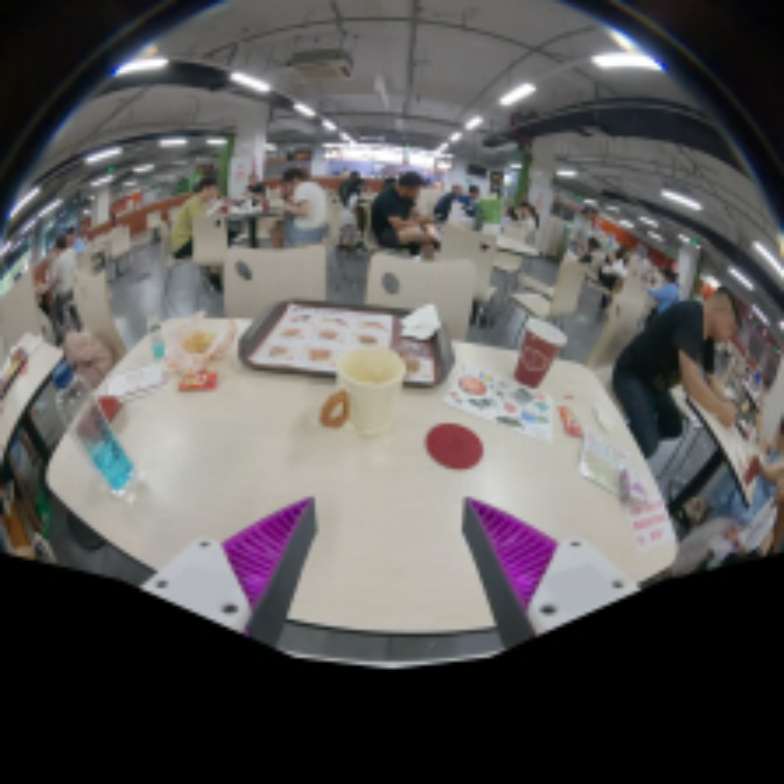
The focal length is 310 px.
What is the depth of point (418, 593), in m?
0.275
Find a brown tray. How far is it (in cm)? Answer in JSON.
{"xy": [439, 348], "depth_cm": 62.2}
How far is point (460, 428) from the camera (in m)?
0.480
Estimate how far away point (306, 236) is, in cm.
244.3
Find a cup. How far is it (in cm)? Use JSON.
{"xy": [372, 369], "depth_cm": 45.7}
